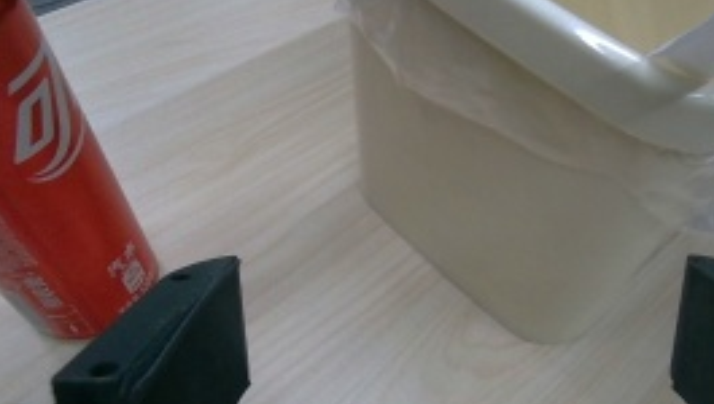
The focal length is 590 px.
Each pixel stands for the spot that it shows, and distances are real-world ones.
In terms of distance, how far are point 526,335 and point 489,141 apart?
0.10 metres

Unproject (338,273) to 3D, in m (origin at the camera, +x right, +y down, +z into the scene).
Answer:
(-0.008, 0.034, 0.276)

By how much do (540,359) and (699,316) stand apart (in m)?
0.17

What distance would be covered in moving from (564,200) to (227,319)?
0.12m

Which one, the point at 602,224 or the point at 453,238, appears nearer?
the point at 602,224

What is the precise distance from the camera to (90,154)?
0.21 m

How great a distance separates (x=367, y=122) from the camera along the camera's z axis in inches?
10.11

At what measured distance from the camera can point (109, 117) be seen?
1.122ft

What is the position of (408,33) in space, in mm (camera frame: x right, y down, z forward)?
(17, -53, 189)

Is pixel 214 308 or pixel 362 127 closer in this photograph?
pixel 214 308

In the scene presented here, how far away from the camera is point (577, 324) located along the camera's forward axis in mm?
236

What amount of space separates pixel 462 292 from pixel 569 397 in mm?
67

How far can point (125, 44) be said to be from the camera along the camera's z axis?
1.260 feet

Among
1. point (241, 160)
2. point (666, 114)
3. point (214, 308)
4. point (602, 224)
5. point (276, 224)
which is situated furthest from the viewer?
point (241, 160)

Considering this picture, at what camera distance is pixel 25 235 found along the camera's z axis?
0.20 m

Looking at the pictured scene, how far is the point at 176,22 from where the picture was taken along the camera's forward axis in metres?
0.40

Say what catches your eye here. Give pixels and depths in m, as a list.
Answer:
- smooth cream plastic bin (521, 211): 0.201 m

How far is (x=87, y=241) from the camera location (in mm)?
217
